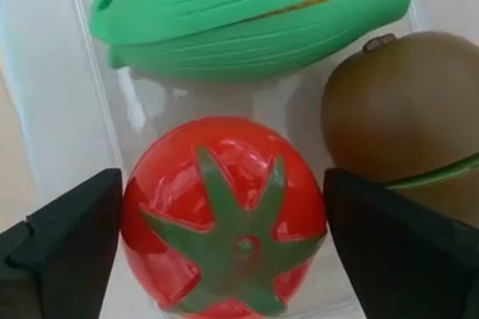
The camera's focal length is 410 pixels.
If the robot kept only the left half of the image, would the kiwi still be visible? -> No
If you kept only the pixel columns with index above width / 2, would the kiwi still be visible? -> Yes
